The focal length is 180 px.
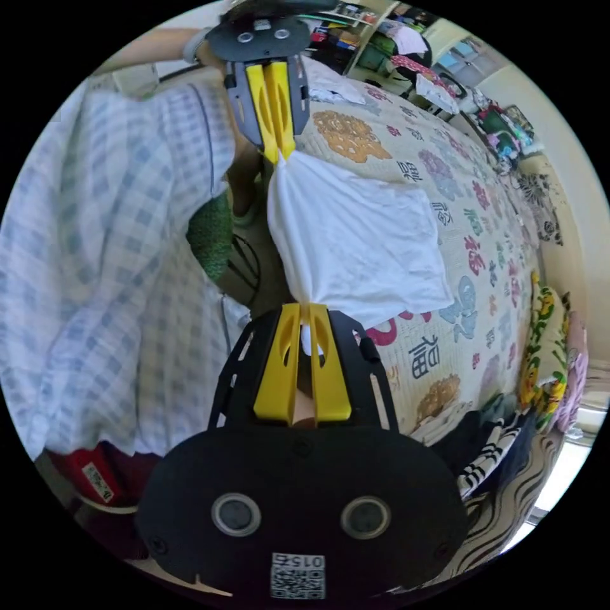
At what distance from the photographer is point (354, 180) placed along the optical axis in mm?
208

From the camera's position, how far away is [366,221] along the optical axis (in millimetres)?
210

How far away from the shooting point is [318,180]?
0.194 m

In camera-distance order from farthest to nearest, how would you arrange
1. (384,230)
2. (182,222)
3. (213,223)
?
1. (384,230)
2. (213,223)
3. (182,222)

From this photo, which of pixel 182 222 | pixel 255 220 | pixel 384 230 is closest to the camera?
pixel 182 222

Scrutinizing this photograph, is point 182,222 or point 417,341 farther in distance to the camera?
point 417,341

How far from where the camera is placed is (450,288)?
24.7 centimetres

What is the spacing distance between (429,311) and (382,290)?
0.332 ft

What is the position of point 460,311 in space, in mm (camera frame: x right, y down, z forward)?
(285, 4, 252)

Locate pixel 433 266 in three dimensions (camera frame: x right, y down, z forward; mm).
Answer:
(201, -67, 230)

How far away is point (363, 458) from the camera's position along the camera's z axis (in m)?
0.040

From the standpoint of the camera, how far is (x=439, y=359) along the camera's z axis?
0.240m

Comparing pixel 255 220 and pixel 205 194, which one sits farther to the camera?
pixel 255 220

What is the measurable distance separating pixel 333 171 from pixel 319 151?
0.178ft

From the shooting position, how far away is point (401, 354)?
0.740 feet

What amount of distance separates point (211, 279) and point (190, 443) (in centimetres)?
17.9

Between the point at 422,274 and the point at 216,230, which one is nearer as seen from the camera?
the point at 216,230

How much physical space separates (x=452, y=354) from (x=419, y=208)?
25.8cm

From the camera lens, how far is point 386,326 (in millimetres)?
222

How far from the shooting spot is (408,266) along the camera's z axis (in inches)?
8.66

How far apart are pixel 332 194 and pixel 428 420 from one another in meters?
0.389

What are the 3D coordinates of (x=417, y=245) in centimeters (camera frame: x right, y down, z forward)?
(16.8, -9.5, 22.4)

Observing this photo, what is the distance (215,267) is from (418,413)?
370 millimetres
